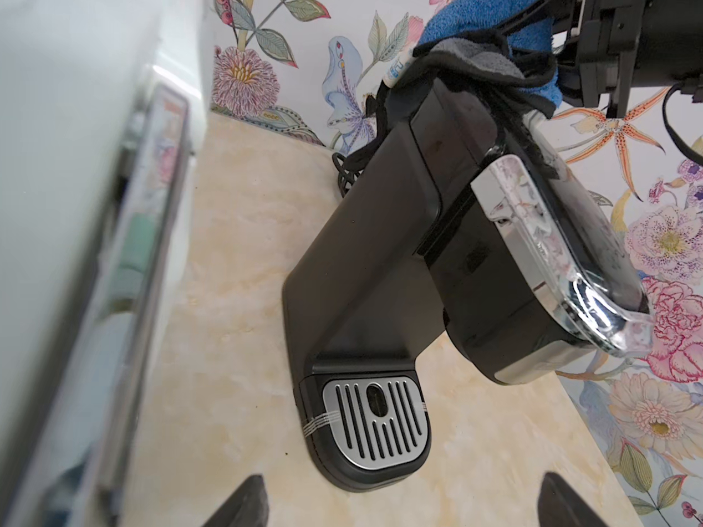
What's the lateral misalignment of the black machine at (467,241) relative to the jaws? Tell me briefly. Answer: That's 3.4 cm right.
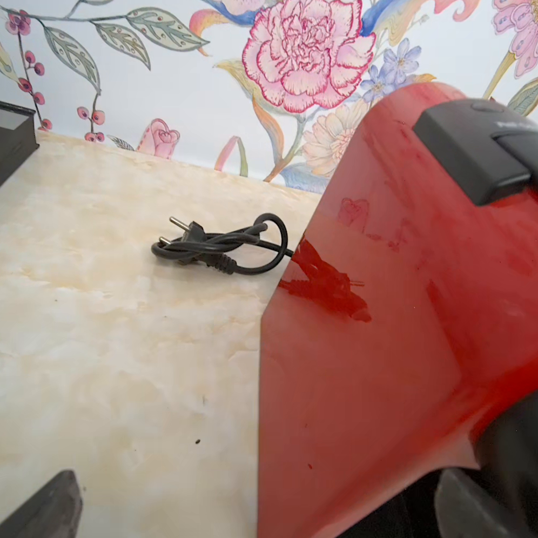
What's the lateral misalignment of the red coffee machine at (512,328) relative to the jaws? Tell me briefly. Answer: That's 6.3 cm right.
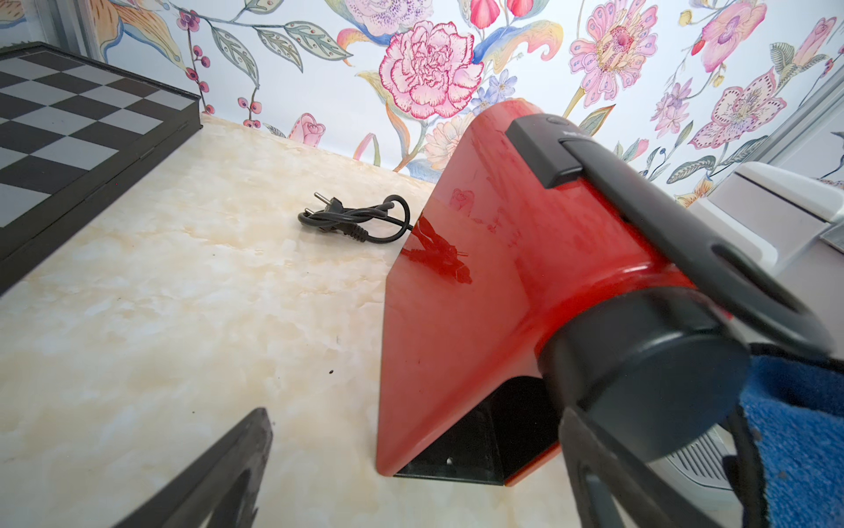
What's the lateral misalignment of the red coffee machine at (564,290) relative to the jaws? Tell me briefly. Answer: That's 4.9 cm right.
